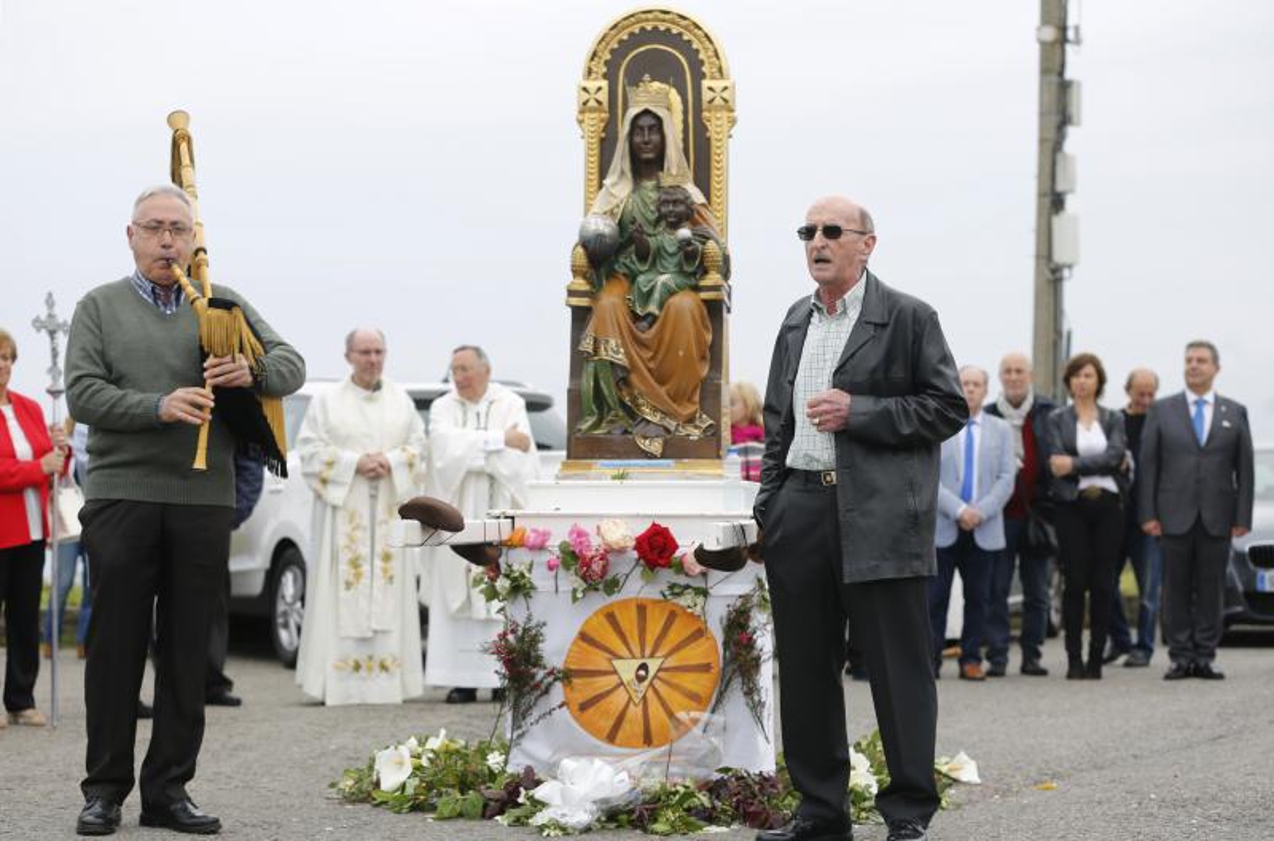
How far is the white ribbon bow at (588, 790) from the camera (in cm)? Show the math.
Endpoints: (532, 794), (634, 794)
Real span ~ 37.1 cm
Span in the image = 634 - 532 = 102 px
Focal length ~ 2010 px
Depth = focal length * real span / span in the image = 2010 * 37.1 / 102 = 731.1 cm
